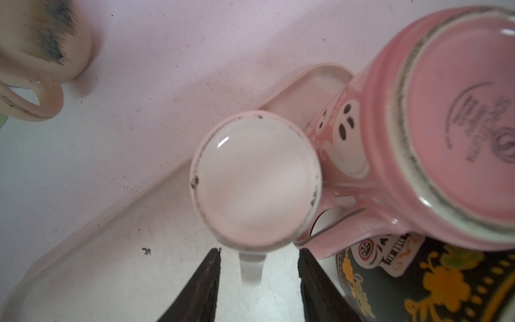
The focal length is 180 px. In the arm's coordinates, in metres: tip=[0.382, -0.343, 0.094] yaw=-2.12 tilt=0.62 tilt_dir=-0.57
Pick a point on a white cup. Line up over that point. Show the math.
White cup: pixel (256, 173)
Spot straight below the gripper: (256, 229)
Error right in the picture ≈ 0.000 m
Error up in the picture ≈ 0.041 m
Picture right, in the arm's axes = (cos(yaw), sin(yaw)) = (cos(-2.12), sin(-2.12)) = (-0.522, -0.853)
Picture up, in the arm's axes = (-sin(yaw), cos(yaw)) = (0.853, -0.522)
Move = error right · picture right + error up · picture up = 0.000 · (-0.522, -0.853) + 0.041 · (0.853, -0.522) = (0.035, -0.021) m
Target = tip + move = (0.382, -0.343) + (0.035, -0.021) = (0.417, -0.364) m
Distance to move = √(0.035² + (-0.021)²) = 0.041 m
Lined up before the move (within 0.02 m)? 0.041 ≥ 0.02, so no
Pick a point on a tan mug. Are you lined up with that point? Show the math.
Tan mug: pixel (45, 35)
Spot straight below the gripper: (256, 229)
Error right in the picture ≈ -0.158 m
Error up in the picture ≈ 0.143 m
Picture right, in the arm's axes = (cos(yaw), sin(yaw)) = (cos(-2.12), sin(-2.12)) = (-0.522, -0.853)
Picture up, in the arm's axes = (-sin(yaw), cos(yaw)) = (0.853, -0.522)
Move = error right · picture right + error up · picture up = -0.158 · (-0.522, -0.853) + 0.143 · (0.853, -0.522) = (0.204, 0.060) m
Target = tip + move = (0.382, -0.343) + (0.204, 0.060) = (0.586, -0.283) m
Distance to move = √(0.204² + 0.060²) = 0.213 m
Lined up (within 0.02 m)? 0.213 ≥ 0.02, so no
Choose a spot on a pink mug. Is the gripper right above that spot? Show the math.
Pink mug: pixel (412, 138)
Spot straight below the gripper: (256, 229)
Error right in the picture ≈ 0.052 m
Error up in the picture ≈ 0.051 m
Picture right, in the arm's axes = (cos(yaw), sin(yaw)) = (cos(-2.12), sin(-2.12)) = (-0.522, -0.853)
Picture up, in the arm's axes = (-sin(yaw), cos(yaw)) = (0.853, -0.522)
Move = error right · picture right + error up · picture up = 0.052 · (-0.522, -0.853) + 0.051 · (0.853, -0.522) = (0.016, -0.071) m
Target = tip + move = (0.382, -0.343) + (0.016, -0.071) = (0.398, -0.414) m
Distance to move = √(0.016² + (-0.071)²) = 0.073 m
Lined up (within 0.02 m)? 0.073 ≥ 0.02, so no
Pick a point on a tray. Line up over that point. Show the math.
Tray: pixel (117, 273)
Spot straight below the gripper: (256, 229)
Error right in the picture ≈ -0.128 m
Error up in the picture ≈ -0.035 m
Picture right, in the arm's axes = (cos(yaw), sin(yaw)) = (cos(-2.12), sin(-2.12)) = (-0.522, -0.853)
Picture up, in the arm's axes = (-sin(yaw), cos(yaw)) = (0.853, -0.522)
Move = error right · picture right + error up · picture up = -0.128 · (-0.522, -0.853) + (-0.035) · (0.853, -0.522) = (0.037, 0.127) m
Target = tip + move = (0.382, -0.343) + (0.037, 0.127) = (0.419, -0.216) m
Distance to move = √(0.037² + 0.127²) = 0.132 m
Lined up before the move (within 0.02 m)? 0.132 ≥ 0.02, so no
